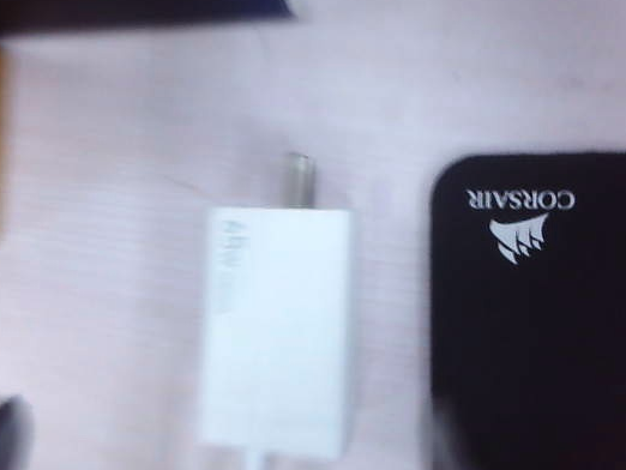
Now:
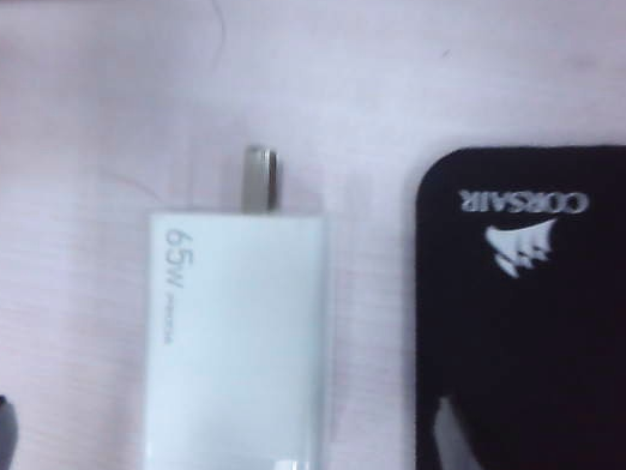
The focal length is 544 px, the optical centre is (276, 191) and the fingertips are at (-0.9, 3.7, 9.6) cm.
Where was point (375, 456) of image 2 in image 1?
[395, 421]
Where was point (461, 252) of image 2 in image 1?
[468, 244]
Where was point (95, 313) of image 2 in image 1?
[157, 298]
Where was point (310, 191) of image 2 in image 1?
[339, 192]
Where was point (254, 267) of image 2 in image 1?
[296, 251]
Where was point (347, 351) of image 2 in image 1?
[372, 332]
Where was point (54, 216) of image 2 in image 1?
[122, 215]
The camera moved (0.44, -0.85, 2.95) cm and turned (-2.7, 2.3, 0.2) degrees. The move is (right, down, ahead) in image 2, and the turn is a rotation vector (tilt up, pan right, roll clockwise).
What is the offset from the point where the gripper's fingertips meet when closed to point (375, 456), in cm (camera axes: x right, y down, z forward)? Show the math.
Match in image 1: (395, 421)
Lens distortion: small
With the camera's turn undone = (395, 421) rotated by (2.7, -2.3, -0.2) degrees = (371, 389)
Disparity in y = 389 - 456 = -67 px
Pixels from centre = 389 - 191 = 198 px
Depth = (focal length × move down - pixels from centre × move ahead) / disparity = (544 × (-0.85) - 198 × 2.95) / (-67) = (-462.4 - 584.1) / (-67) = -1046.5 / (-67) = 15.6 cm
Right of the camera = (x - centre x) × depth / focal length = (375 - 276) × 15.6 / 544 = 2.8 cm
Down from the camera = (y - centre y) × depth / focal length = (456 - 191) × 15.6 / 544 = 7.6 cm
Offset = (right, down, depth) - fingertips = (2.8, 7.6, 15.6) - (-0.9, 3.7, 9.6) = (3.7, 3.9, 6.0) cm
Between the fingers? no
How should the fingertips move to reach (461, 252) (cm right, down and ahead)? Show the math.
Match in image 1: (468, 244)
Lens distortion: small
With the camera's turn undone = (468, 244) rotated by (2.7, -2.3, -0.2) degrees = (443, 217)
Disparity in y = 217 - 252 = -35 px
Pixels from centre = 217 - 191 = 26 px
Depth = (focal length × move down - pixels from centre × move ahead) / disparity = (544 × (-0.85) - 26 × 2.95) / (-35) = (-462.4 - 76.7) / (-35) = -539.1 / (-35) = 15.4 cm
Right of the camera = (x - centre x) × depth / focal length = (461 - 276) × 15.4 / 544 = 5.2 cm
Down from the camera = (y - centre y) × depth / focal length = (252 - 191) × 15.4 / 544 = 1.7 cm
Offset = (right, down, depth) - fingertips = (5.2, 1.7, 15.4) - (-0.9, 3.7, 9.6) = (6.1, -2.0, 5.8) cm
Between the fingers? no
